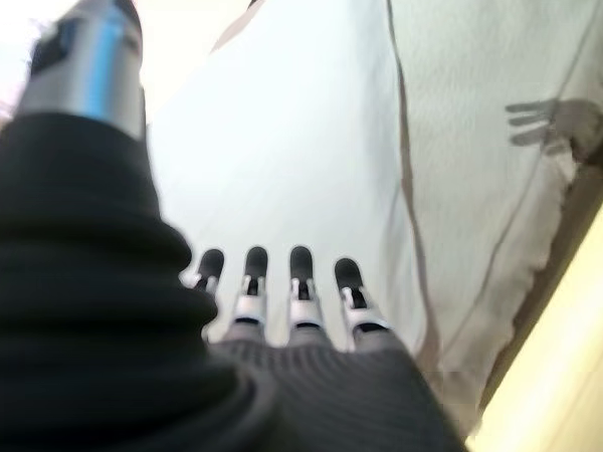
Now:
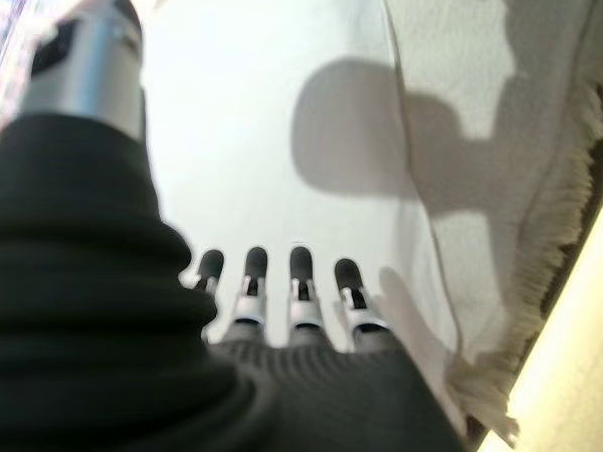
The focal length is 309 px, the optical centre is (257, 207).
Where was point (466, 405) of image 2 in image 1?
hidden
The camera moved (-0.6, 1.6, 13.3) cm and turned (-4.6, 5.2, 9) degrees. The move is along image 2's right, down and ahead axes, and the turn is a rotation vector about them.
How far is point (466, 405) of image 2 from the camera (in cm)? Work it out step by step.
Same point in image 1: hidden, so can't triangulate
Depth by eye ≈ 32.5 cm
